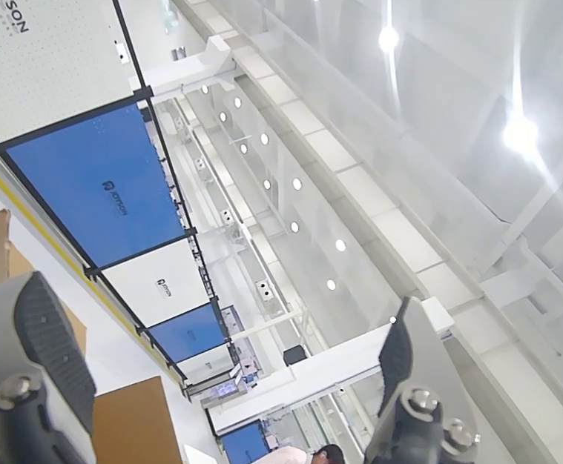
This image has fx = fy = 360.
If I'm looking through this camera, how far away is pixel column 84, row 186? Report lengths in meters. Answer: Around 2.56 m.
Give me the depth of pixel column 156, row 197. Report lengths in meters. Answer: Around 2.94 m.
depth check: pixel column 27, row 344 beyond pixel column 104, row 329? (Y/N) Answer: N.
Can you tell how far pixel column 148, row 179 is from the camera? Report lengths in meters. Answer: Around 2.77 m.
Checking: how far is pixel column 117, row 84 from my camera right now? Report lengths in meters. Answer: Around 2.21 m.
